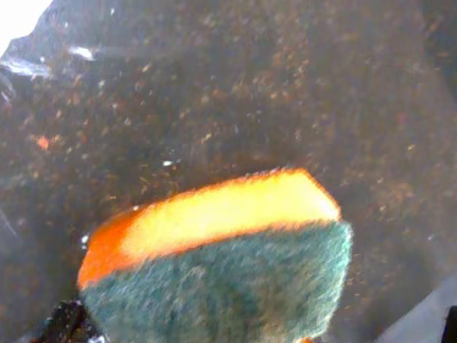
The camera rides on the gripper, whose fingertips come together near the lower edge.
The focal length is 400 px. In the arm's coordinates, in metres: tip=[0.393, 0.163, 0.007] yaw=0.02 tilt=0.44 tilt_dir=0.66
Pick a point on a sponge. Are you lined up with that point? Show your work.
Sponge: pixel (213, 271)
Going straight down, the gripper lands at: (243, 299)
Offset right in the picture ≈ -0.015 m
Offset up in the picture ≈ 0.021 m
Picture right, in the arm's axes = (cos(yaw), sin(yaw)) = (cos(0.02), sin(0.02)) = (1.000, 0.020)
Picture up, in the arm's axes = (-sin(yaw), cos(yaw)) = (-0.020, 1.000)
Move = offset right × picture right + offset up × picture up = -0.015 × (1.000, 0.020) + 0.021 × (-0.020, 1.000) = (-0.015, 0.021) m
New position = tip + move = (0.393, 0.163) + (-0.015, 0.021) = (0.378, 0.184) m
Length of the move = √((-0.015)² + 0.021²) = 0.026 m
Lined up (within 0.02 m)? 0.026 ≥ 0.02, so no
